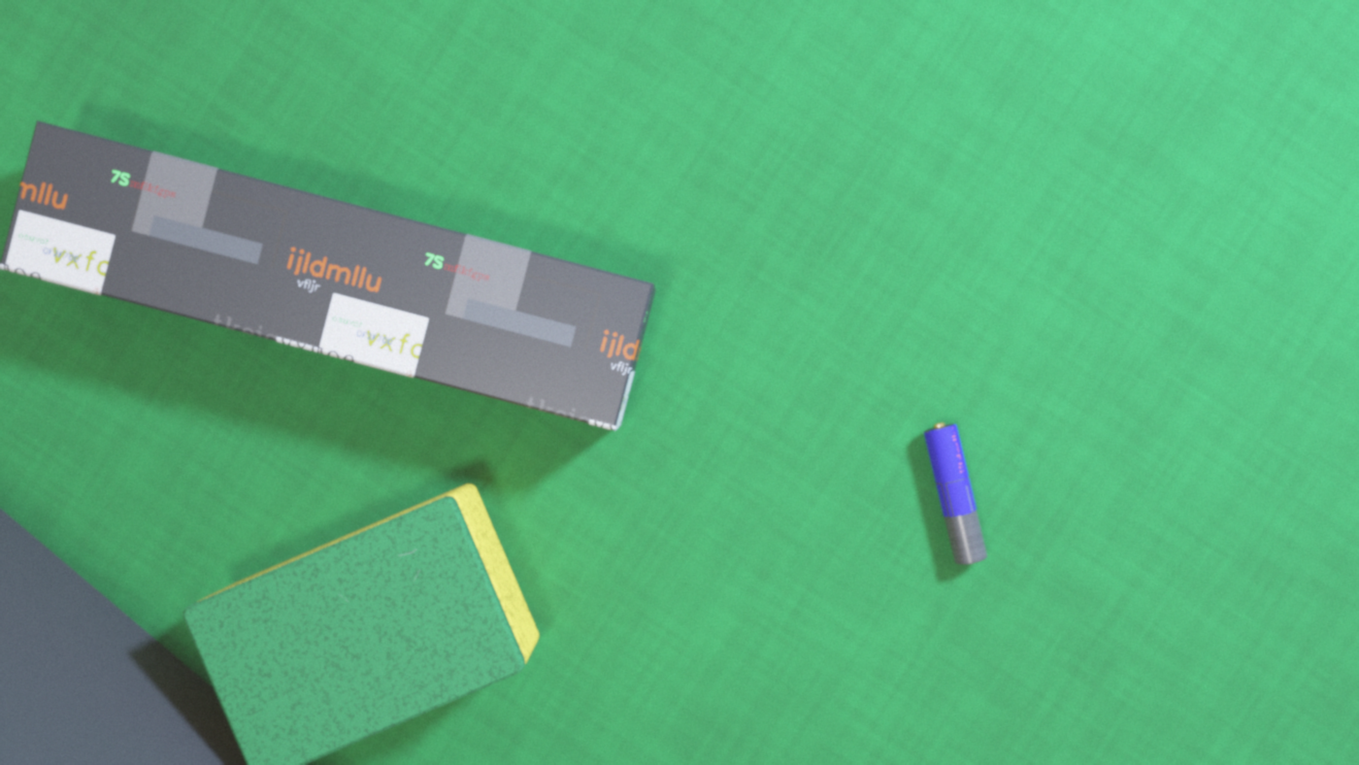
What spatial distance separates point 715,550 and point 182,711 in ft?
0.562

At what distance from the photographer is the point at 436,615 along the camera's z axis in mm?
337

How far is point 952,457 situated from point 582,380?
0.394 feet

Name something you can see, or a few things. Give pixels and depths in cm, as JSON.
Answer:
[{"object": "battery", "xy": [955, 493], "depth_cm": 36.6}]

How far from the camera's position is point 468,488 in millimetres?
365

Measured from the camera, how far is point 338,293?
34.1 centimetres

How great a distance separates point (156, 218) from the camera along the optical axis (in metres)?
0.340

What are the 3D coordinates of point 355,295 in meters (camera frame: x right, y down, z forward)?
(-0.095, -0.026, 0.341)

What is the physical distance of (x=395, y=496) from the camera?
0.376 metres

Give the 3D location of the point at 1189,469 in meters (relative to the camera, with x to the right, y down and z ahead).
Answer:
(0.166, 0.028, 0.376)

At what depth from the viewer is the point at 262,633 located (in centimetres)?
33.7

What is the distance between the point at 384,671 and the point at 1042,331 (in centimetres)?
23.0

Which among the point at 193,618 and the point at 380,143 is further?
the point at 380,143

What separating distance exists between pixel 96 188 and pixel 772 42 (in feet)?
0.692

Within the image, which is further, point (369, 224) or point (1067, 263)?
point (1067, 263)

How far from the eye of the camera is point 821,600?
14.84 inches

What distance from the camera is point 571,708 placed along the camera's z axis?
377mm
